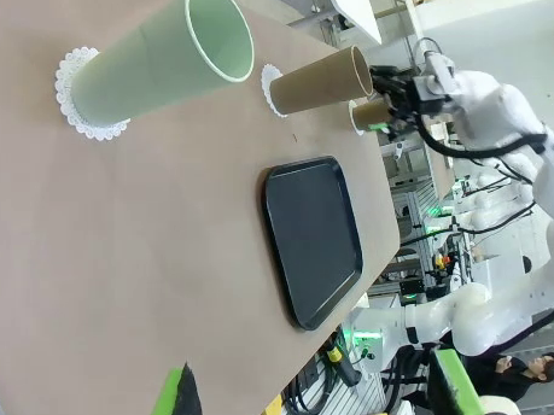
camera depth of pixel 71,138 = 37 centimetres
camera depth of pixel 410,245 = 272 centimetres
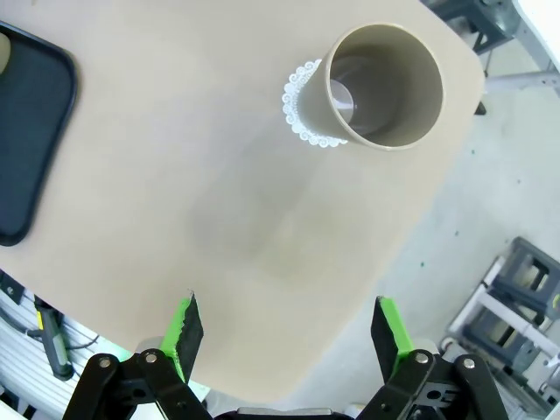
camera depth of pixel 116,128 = 31 centimetres
camera depth of pixel 346,197 = 36 centimetres
